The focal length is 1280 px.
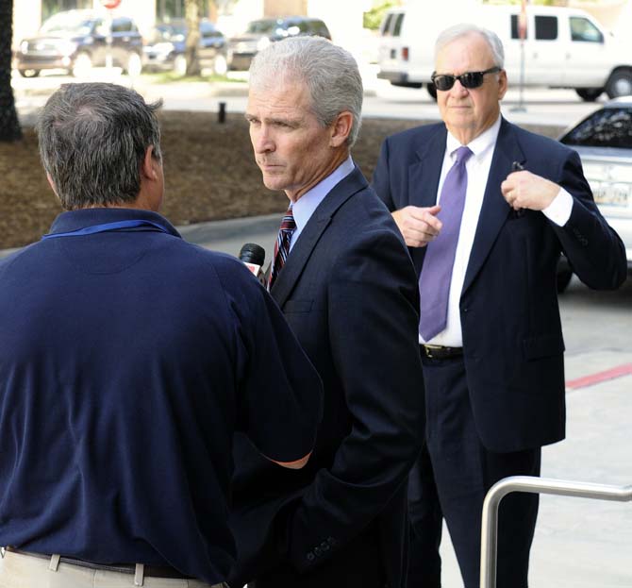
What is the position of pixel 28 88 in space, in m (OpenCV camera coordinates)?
(-6.64, -4.75, 29.59)

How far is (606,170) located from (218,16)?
154 ft

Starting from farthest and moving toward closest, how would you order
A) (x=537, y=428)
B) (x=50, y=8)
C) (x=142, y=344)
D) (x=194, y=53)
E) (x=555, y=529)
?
(x=50, y=8) → (x=194, y=53) → (x=555, y=529) → (x=537, y=428) → (x=142, y=344)

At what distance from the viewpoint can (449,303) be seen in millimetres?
3707

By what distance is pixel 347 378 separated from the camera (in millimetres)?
2588

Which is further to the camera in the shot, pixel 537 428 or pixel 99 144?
pixel 537 428

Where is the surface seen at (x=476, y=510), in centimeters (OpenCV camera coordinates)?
(47, 63, 373)

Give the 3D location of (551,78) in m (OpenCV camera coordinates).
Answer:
(5.64, -5.15, 30.67)

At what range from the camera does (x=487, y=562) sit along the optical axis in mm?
3510

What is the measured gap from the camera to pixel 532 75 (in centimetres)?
3089

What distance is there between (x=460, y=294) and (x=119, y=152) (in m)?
1.61

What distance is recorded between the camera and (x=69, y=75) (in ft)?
123

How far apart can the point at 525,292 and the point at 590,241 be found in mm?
233

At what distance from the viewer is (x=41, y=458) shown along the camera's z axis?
90.0 inches

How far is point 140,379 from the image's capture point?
2.22 meters

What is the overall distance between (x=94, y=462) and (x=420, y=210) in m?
1.59

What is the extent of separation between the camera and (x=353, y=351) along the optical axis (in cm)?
257

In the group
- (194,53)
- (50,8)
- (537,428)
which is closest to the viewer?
(537,428)

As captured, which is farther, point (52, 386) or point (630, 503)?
point (630, 503)

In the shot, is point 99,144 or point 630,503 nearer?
point 99,144

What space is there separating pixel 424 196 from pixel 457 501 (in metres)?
0.92

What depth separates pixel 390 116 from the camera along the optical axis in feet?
77.6

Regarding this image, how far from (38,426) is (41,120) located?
0.56 metres
